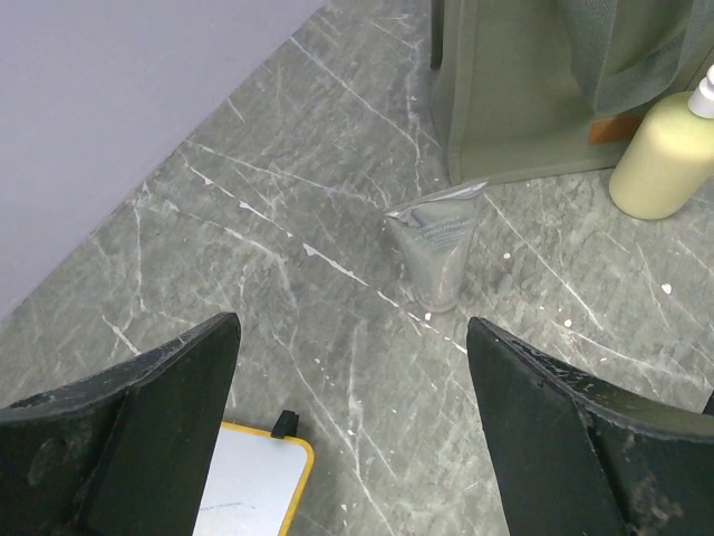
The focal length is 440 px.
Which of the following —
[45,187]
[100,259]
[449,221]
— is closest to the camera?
[449,221]

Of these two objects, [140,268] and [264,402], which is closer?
[264,402]

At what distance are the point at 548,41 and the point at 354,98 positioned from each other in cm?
31.8

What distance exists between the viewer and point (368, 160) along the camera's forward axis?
1.881ft

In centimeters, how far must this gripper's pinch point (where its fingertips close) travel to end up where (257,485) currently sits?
29.8

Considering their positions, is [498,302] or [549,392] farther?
[498,302]

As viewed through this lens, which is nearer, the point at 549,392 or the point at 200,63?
the point at 549,392

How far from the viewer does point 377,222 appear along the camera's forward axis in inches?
20.97

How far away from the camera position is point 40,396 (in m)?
0.080

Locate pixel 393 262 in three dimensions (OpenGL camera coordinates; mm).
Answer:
(43, 9, -507)

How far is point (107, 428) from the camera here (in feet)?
0.244

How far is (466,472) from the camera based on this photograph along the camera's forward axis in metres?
0.406

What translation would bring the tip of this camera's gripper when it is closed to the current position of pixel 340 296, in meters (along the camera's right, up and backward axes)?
(-0.019, -0.010, -0.351)

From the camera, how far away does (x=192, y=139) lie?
25.37 inches

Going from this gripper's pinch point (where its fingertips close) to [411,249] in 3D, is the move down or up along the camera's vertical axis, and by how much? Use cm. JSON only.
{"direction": "up", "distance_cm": 3.6}

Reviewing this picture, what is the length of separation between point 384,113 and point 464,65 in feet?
0.782

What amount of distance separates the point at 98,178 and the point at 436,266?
478mm

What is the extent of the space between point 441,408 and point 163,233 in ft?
1.366

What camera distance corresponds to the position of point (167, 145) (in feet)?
2.085

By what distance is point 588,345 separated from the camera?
433 mm

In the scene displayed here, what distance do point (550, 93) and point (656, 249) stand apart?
0.671 feet

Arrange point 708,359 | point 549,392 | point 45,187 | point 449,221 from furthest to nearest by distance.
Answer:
1. point 45,187
2. point 708,359
3. point 449,221
4. point 549,392

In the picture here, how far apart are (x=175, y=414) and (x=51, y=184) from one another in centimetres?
57.0

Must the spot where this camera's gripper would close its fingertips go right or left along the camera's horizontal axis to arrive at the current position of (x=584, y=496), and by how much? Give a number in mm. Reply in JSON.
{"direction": "right", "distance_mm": 37}

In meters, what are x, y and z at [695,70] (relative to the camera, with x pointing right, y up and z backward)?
(0.312, 0.184, -0.397)

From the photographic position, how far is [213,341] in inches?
4.98

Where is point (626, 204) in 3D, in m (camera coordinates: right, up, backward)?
(0.292, 0.071, -0.467)
